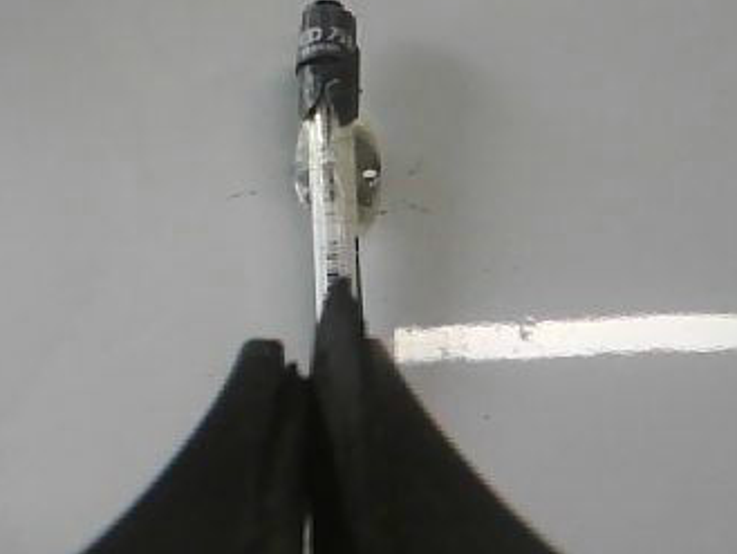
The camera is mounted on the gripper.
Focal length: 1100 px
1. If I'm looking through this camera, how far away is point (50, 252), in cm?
Approximately 37.2 cm.
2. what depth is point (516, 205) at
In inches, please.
Maybe 14.9 in.
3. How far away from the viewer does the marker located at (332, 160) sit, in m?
0.354 m.
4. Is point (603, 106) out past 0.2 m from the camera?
yes
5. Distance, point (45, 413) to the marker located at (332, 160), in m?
About 0.125 m, straight-line.
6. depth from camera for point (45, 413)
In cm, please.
Estimated at 36.4 cm.
